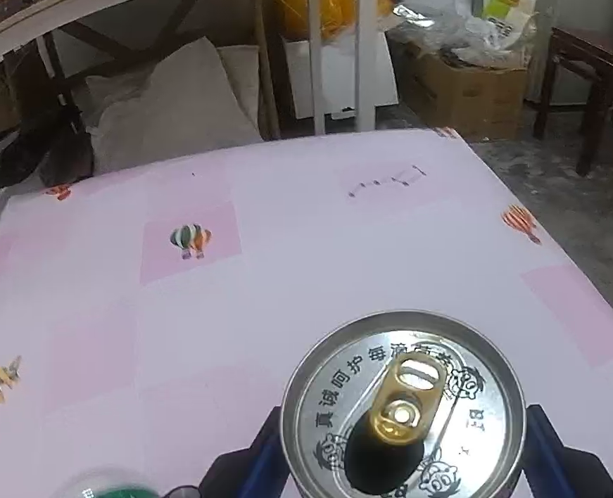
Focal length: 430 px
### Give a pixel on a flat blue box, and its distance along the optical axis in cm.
I don't see any flat blue box in this image.

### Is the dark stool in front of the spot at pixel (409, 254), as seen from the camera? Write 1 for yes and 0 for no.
0

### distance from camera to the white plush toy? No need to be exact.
I can't find the white plush toy in this picture.

